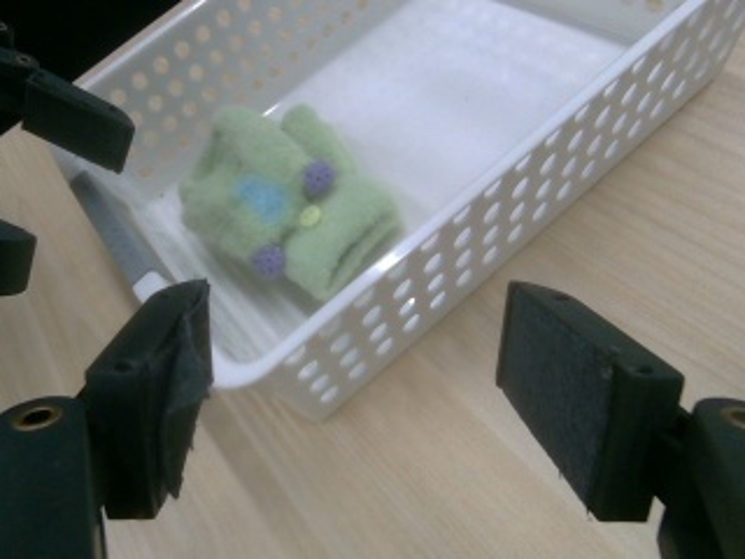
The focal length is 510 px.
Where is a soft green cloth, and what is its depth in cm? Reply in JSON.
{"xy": [282, 206], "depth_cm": 23.3}
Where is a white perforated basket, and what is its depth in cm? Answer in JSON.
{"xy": [490, 98], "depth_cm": 28.4}
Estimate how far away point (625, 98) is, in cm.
19.2
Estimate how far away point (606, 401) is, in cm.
7.0
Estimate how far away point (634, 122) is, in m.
0.21
